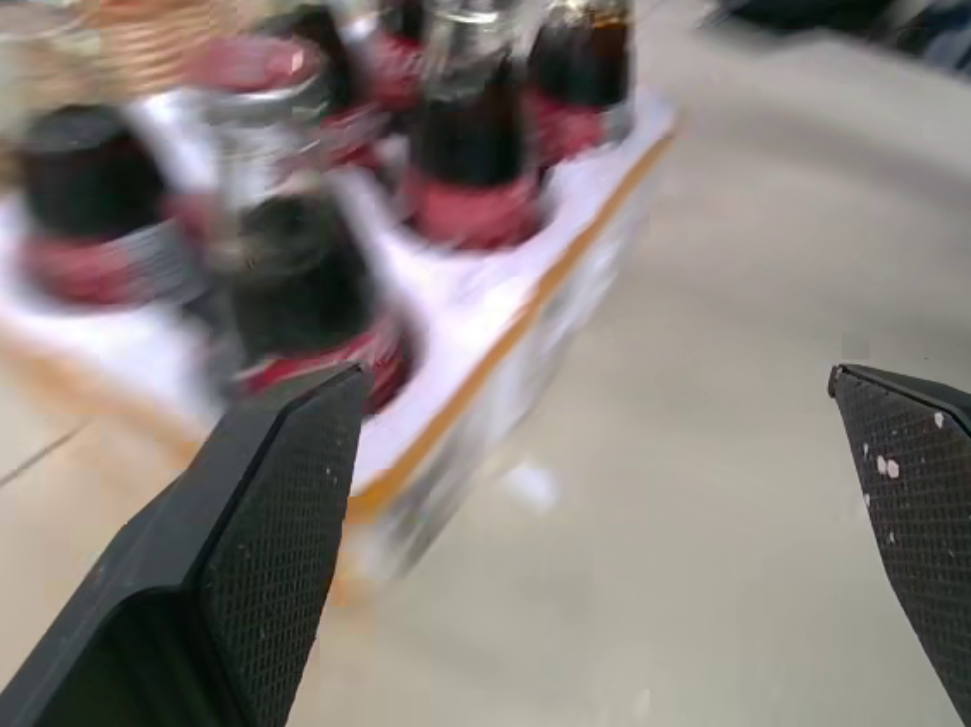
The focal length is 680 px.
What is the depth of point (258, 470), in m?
0.07
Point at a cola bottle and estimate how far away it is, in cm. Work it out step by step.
Position in the image: (583, 52)
Edges: (536, 40), (634, 46)
Size in pixels = √((634 - 536)² + (46 - 40)²) = 98 px
Actual size ≈ 4.0 cm
Distance = focal length · actual size / size in pixels = 680 · 4.0 / 98 = 27.8 cm
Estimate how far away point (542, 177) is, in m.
0.27
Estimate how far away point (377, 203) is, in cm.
25.0
